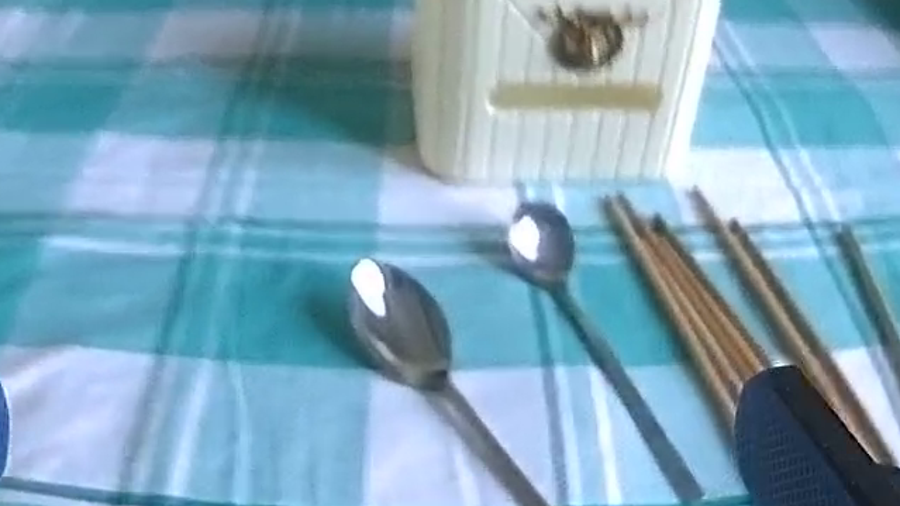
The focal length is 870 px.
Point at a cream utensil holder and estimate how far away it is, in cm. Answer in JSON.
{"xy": [565, 21], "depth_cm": 42.4}
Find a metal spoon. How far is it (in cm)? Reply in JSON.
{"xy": [400, 326], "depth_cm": 37.2}
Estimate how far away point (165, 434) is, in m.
0.341
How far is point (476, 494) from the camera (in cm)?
31.8
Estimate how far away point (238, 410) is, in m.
0.353
